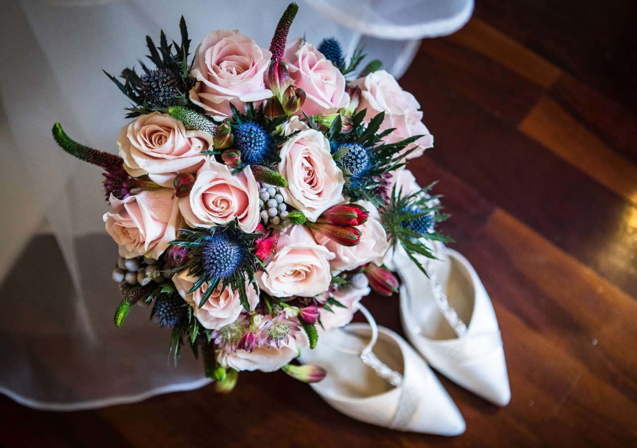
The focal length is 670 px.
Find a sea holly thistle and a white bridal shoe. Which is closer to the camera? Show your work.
Sea holly thistle: at (159, 76), depth ~ 42.0 cm
White bridal shoe: at (382, 381), depth ~ 65.7 cm
Compare the depths: 42.0 < 65.7
Answer: sea holly thistle
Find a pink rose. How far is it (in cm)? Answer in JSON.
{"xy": [161, 148], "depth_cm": 38.8}
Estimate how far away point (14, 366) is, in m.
0.628
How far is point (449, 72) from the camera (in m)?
0.770
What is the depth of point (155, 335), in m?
0.591
